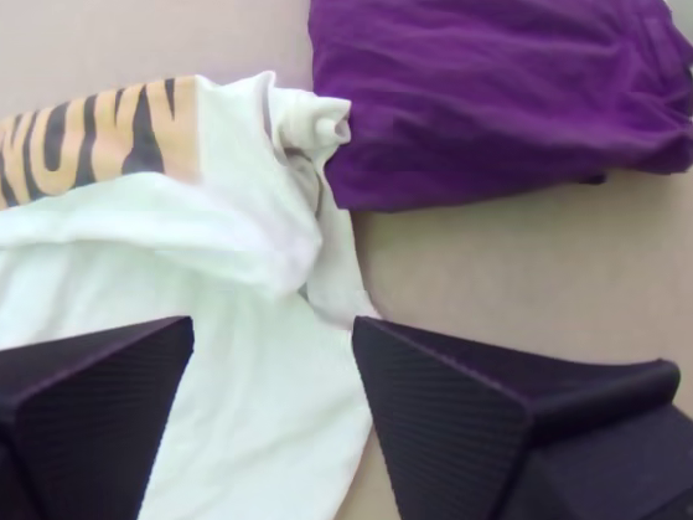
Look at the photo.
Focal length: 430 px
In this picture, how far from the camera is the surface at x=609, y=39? Estimated at 23.2 centimetres.
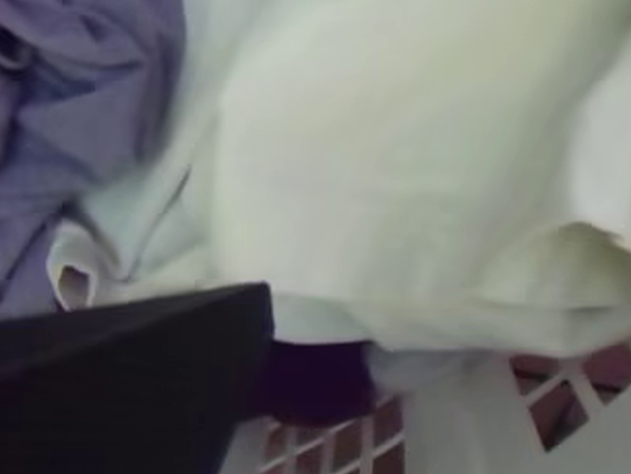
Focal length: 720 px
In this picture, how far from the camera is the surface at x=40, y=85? Estimated at 25.7 centimetres.
